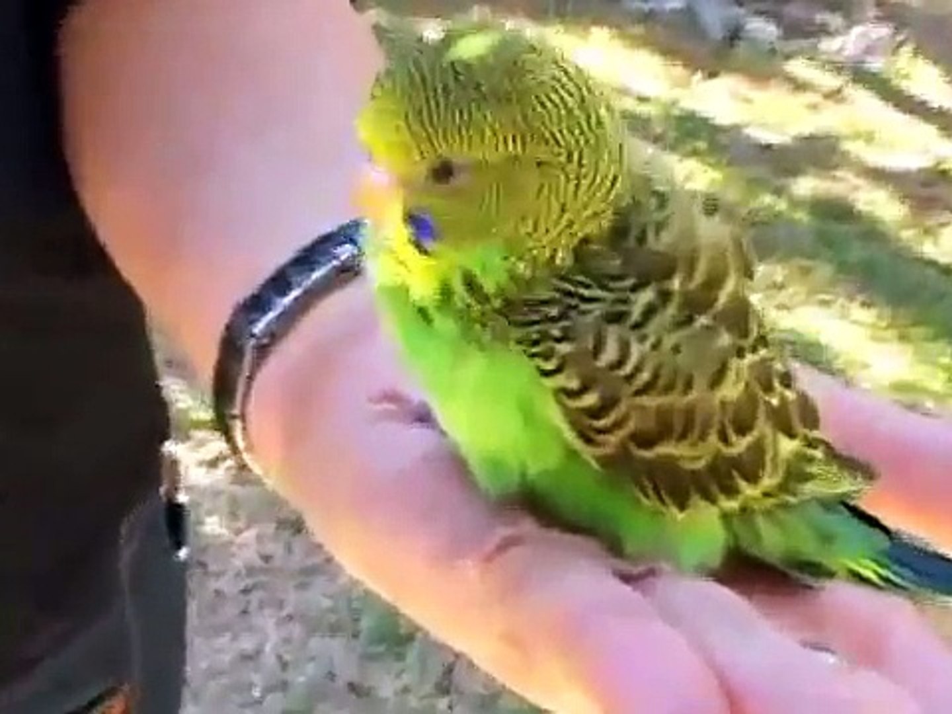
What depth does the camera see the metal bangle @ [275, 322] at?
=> Depth: 0.412 m.
